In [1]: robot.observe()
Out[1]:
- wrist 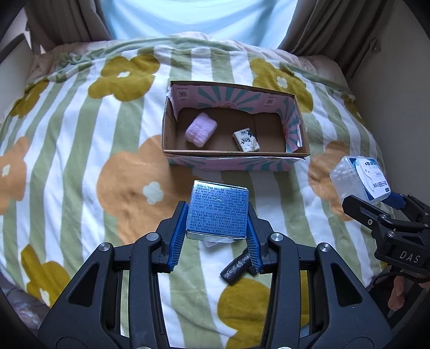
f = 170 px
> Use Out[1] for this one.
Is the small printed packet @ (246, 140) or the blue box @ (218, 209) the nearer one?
The blue box.
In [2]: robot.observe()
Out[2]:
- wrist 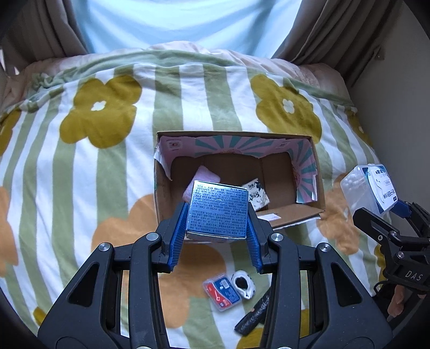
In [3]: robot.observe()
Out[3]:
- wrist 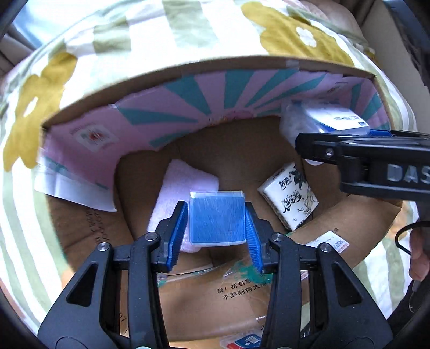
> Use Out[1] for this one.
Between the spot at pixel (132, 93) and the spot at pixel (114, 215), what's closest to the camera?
The spot at pixel (114, 215).
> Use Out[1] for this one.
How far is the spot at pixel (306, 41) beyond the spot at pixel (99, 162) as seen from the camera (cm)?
26.9 centimeters.
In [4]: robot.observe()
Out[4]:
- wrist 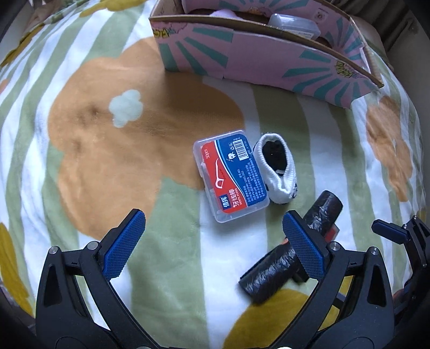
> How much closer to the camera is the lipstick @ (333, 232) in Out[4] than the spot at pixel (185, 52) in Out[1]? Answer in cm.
35.7 centimeters.
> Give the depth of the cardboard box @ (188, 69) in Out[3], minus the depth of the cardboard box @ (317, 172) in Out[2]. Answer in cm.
-22.6 centimeters.
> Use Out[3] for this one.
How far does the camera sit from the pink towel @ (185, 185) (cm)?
13.6 centimeters.
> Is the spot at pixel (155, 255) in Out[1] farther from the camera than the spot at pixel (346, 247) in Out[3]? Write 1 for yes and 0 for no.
0
